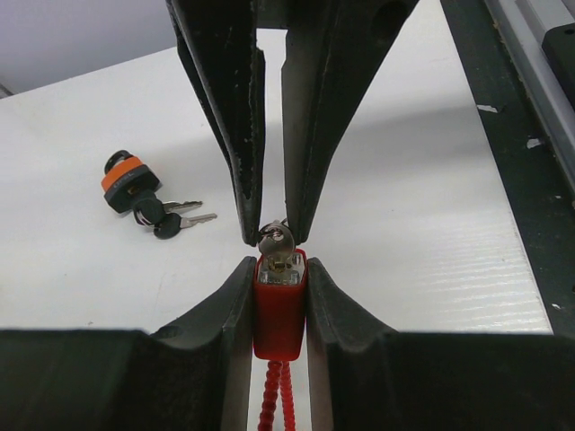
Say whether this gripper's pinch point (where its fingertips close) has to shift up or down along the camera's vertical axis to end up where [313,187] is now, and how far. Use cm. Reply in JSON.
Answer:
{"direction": "up", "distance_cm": 2.9}

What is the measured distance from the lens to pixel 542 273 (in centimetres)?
20.0

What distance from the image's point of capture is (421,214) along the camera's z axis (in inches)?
8.87

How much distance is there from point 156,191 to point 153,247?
60mm

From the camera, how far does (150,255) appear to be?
0.278m

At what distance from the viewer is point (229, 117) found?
8.8 centimetres

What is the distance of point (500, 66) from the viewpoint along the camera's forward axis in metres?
0.293

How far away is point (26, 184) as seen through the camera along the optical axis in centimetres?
39.4

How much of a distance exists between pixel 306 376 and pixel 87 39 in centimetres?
57.0

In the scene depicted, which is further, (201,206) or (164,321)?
(201,206)

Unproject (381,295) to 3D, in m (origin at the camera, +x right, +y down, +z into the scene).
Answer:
(0.054, 0.044, 0.205)

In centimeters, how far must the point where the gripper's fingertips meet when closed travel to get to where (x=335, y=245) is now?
9.0

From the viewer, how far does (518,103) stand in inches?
10.54

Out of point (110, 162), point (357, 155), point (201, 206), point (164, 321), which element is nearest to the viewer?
point (164, 321)

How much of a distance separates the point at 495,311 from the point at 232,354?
161 mm

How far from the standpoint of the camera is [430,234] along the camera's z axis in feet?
0.710

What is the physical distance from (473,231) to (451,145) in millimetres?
71

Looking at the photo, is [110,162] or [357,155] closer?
[357,155]

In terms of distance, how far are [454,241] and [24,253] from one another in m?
0.370

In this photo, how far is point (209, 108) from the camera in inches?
4.72

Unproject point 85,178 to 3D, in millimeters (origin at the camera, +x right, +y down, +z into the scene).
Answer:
(-214, -44, 364)

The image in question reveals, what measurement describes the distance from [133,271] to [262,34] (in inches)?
11.90

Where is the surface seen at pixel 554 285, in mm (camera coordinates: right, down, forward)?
(150, 37, 195)

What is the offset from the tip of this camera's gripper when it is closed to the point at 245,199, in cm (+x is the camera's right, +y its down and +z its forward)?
(-1.0, -2.5, -4.1)

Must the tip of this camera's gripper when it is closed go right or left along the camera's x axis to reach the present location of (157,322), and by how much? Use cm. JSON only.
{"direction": "left", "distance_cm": 8.8}

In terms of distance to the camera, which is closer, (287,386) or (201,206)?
(287,386)

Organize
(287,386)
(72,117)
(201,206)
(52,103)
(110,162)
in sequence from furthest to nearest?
(52,103) → (72,117) → (110,162) → (201,206) → (287,386)
